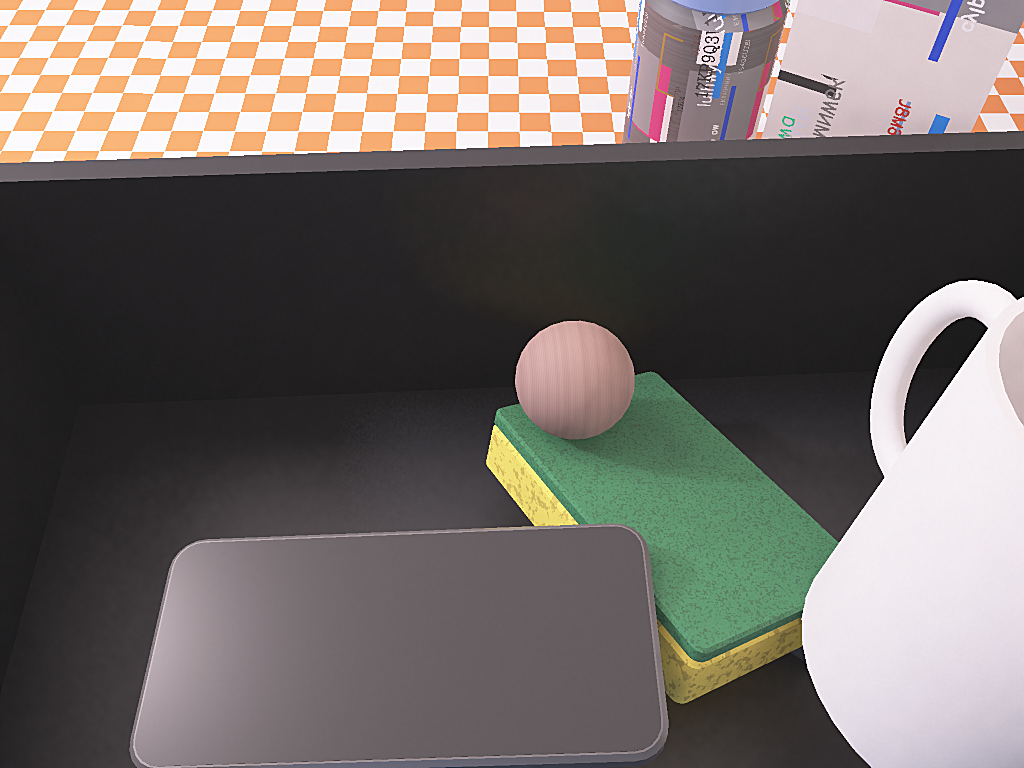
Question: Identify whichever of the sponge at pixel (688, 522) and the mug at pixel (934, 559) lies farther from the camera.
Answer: the sponge

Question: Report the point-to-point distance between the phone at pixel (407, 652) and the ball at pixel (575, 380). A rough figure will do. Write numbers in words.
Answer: ten centimetres

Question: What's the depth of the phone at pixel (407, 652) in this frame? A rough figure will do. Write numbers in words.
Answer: twenty-six centimetres

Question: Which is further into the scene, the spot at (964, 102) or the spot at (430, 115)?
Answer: the spot at (430, 115)

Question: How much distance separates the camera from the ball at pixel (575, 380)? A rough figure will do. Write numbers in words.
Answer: thirty centimetres

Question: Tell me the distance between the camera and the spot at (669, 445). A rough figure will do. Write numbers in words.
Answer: thirty-three centimetres

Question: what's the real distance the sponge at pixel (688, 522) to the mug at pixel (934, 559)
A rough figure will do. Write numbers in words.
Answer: ten centimetres

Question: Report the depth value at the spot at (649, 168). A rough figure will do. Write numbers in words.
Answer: thirty-one centimetres

